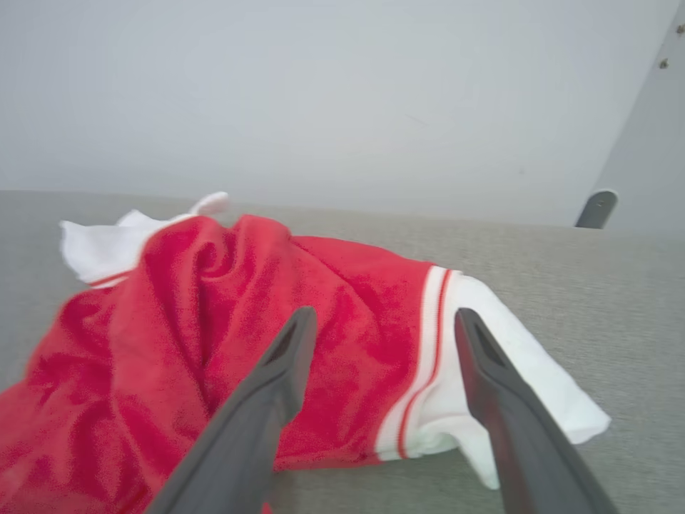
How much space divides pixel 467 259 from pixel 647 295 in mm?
151

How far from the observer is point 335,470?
194mm

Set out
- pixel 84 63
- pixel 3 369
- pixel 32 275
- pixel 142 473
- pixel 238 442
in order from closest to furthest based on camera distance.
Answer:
pixel 238 442
pixel 142 473
pixel 3 369
pixel 32 275
pixel 84 63

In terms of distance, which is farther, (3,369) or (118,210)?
(118,210)

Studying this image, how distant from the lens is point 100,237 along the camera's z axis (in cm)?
29.8

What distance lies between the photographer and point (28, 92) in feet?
1.682

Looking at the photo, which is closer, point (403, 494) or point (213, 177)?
point (403, 494)

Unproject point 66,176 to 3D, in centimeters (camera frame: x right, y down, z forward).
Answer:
(-43.9, -12.8, 60.4)

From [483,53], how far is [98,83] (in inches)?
19.11

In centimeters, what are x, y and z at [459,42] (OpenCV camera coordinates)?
(12.8, -23.7, 37.7)

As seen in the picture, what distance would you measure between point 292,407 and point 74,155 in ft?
2.147

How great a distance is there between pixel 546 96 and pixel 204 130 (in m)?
0.443

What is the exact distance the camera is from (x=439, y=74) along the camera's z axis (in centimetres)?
40.2

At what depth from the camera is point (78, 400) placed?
178 mm

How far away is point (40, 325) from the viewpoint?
0.281 meters

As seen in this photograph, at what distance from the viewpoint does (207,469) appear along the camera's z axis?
0.063 metres

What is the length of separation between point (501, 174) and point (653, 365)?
311 mm

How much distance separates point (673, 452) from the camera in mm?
184

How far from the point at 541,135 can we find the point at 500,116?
60mm

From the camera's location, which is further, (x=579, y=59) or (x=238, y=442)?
(x=579, y=59)

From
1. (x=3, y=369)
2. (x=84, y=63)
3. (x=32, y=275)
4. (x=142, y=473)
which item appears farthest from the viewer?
(x=84, y=63)

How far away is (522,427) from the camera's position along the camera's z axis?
66mm

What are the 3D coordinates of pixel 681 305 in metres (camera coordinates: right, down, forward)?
(0.279, 0.040, 0.259)
